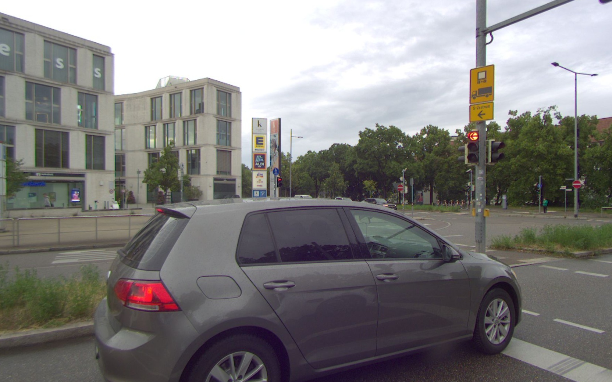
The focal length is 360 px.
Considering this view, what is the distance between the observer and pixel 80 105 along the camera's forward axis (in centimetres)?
3583

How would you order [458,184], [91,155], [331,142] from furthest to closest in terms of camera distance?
[331,142] → [458,184] → [91,155]

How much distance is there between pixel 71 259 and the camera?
367 inches

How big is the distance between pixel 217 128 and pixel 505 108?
44.7 m

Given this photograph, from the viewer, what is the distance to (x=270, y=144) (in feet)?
132

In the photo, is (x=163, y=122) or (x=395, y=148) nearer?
(x=163, y=122)

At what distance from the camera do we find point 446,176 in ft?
186

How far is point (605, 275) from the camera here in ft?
22.9

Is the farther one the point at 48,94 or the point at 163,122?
the point at 163,122

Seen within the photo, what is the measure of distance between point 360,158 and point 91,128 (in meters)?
39.3

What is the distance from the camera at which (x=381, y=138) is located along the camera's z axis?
6306cm

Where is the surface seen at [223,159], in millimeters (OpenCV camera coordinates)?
(-11613, -4303, 50926)

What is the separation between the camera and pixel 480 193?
54.7 m

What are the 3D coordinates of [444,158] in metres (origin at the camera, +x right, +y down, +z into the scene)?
(21.83, -4.87, 57.20)

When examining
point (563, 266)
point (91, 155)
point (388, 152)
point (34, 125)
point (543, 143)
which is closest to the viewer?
point (563, 266)

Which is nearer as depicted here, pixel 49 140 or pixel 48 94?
pixel 48 94

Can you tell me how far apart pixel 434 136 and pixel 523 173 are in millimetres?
23867

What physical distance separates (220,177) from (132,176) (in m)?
16.0

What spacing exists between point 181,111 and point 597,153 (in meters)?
52.2

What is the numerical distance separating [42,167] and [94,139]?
219 inches

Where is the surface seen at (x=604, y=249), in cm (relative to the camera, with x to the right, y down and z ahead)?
(870, 166, 1062)

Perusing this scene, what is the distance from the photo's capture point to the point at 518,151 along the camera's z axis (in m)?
49.2

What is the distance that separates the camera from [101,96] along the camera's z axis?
3711cm
